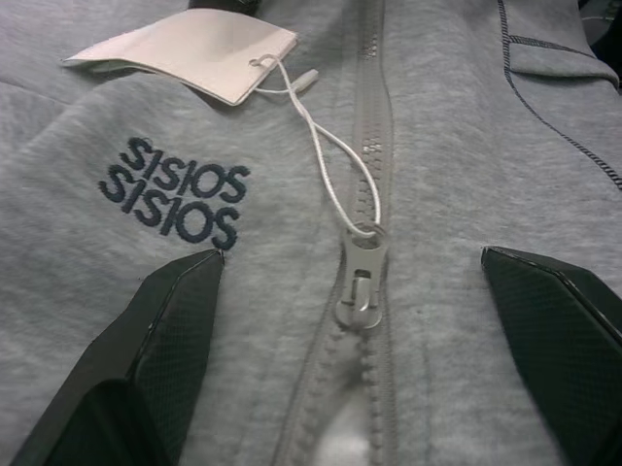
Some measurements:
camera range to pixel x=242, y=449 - 0.079 metres
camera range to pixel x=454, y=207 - 0.111 metres
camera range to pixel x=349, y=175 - 0.115 metres
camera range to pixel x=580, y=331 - 0.067 metres
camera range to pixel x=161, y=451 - 0.064 metres
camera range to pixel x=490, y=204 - 0.114 metres
